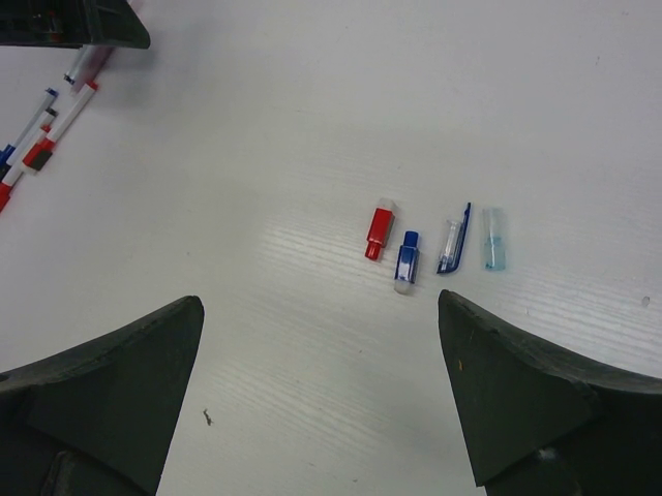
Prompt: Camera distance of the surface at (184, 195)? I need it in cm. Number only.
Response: 34.1

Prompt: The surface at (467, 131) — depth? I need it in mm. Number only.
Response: 276

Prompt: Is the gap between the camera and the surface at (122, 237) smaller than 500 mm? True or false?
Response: True

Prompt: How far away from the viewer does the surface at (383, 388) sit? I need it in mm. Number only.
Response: 261

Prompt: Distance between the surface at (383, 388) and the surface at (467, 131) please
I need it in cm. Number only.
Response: 17.9

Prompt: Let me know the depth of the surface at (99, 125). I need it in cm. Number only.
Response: 39.1

